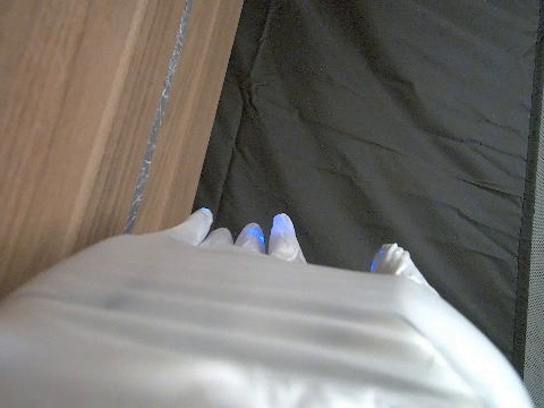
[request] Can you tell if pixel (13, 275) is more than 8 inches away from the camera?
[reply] No
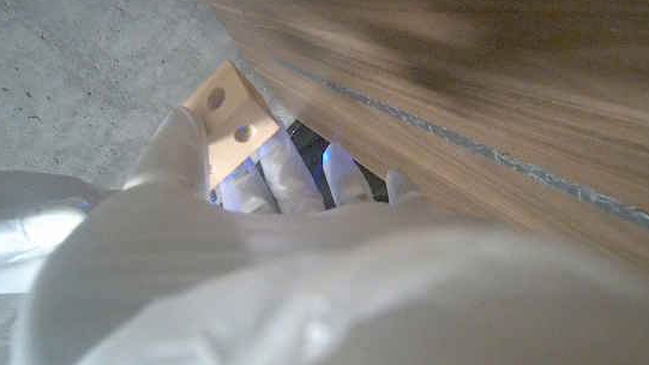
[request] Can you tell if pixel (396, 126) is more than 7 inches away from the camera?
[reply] Yes
